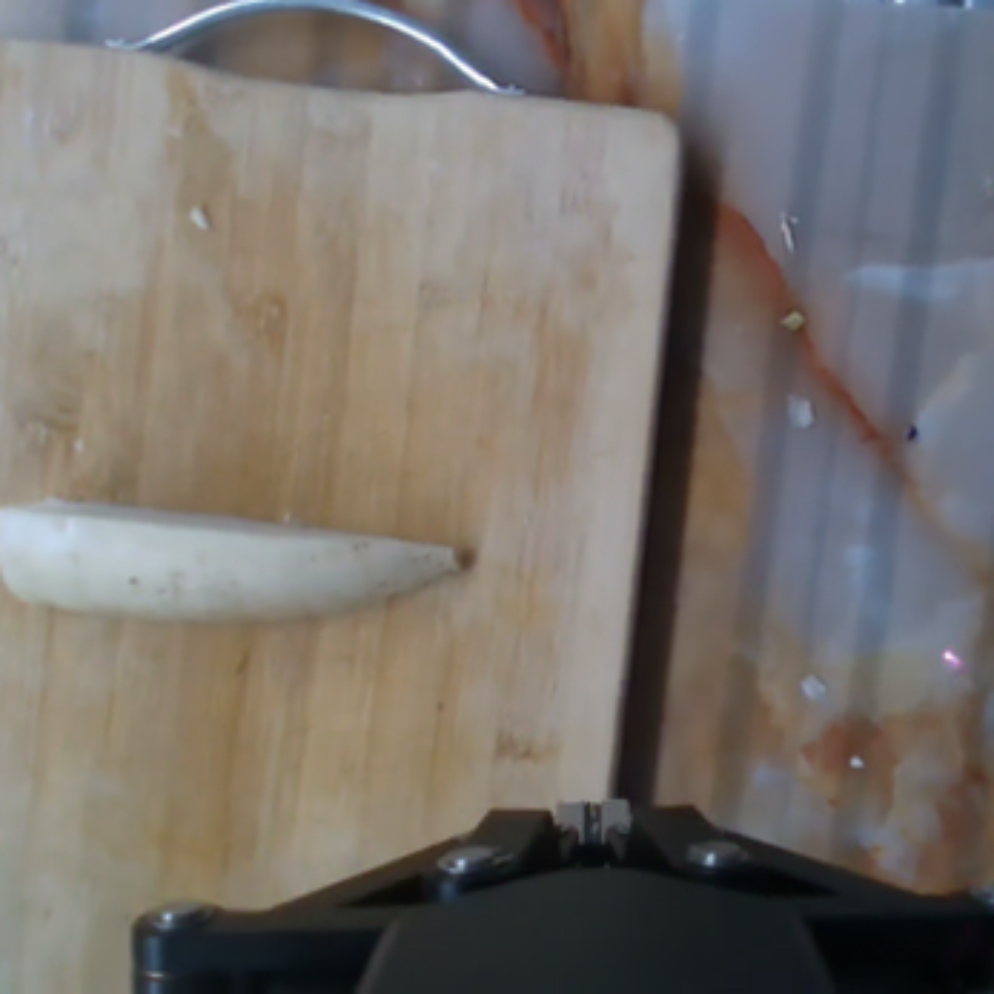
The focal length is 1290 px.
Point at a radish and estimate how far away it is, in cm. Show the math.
Pixel: (224, 562)
Edges: (224, 618), (235, 519)
Size in pixels = sqrt((235 - 224)**2 + (618 - 519)**2) = 100 px
True size ~ 3.0 cm
Depth = focal length * true size / size in pixels = 1290 * 3.0 / 100 = 38.7 cm
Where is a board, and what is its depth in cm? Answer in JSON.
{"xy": [267, 279], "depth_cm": 40.8}
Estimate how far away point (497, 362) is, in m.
0.408
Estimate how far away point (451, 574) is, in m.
0.409
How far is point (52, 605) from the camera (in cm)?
39.6
